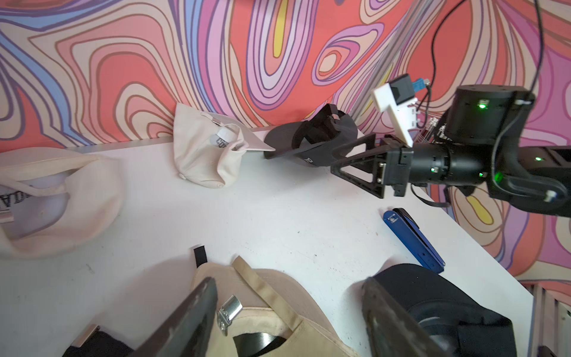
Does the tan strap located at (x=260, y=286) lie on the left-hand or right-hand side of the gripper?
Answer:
Confirmed: left.
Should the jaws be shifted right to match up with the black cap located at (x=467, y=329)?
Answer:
Yes
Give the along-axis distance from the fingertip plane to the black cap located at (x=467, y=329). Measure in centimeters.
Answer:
11.5 centimeters more.
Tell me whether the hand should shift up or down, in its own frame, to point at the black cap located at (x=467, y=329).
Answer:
Shift down.
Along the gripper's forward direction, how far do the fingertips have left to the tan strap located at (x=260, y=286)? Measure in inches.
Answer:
Looks like 4.9 inches.
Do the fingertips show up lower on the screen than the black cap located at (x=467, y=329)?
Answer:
No.
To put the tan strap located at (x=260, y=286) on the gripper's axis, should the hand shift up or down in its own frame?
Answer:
The gripper should go down.
